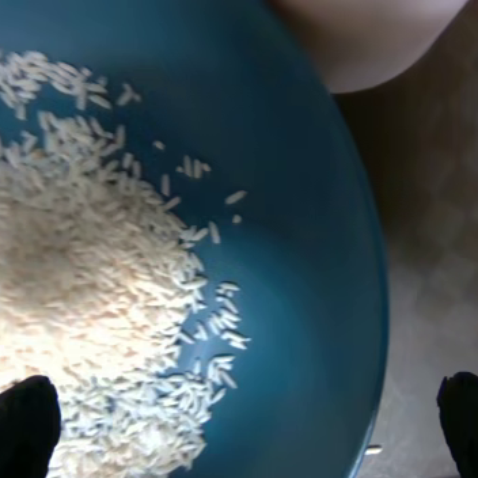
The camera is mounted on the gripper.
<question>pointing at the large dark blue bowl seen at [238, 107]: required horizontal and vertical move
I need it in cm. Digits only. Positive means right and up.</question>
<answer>-0.1, 5.2</answer>
